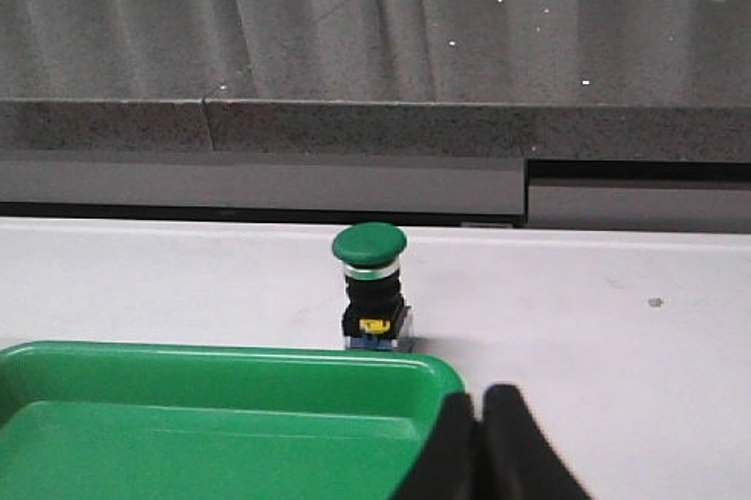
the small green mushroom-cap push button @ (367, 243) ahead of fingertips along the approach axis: 10.2 inches
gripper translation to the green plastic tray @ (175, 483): 5.5 inches to the left; 6.0 inches down; 7.2 inches forward
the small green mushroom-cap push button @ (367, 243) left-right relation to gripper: left
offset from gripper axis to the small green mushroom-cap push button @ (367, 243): 2.3 inches to the left; 2.6 inches down
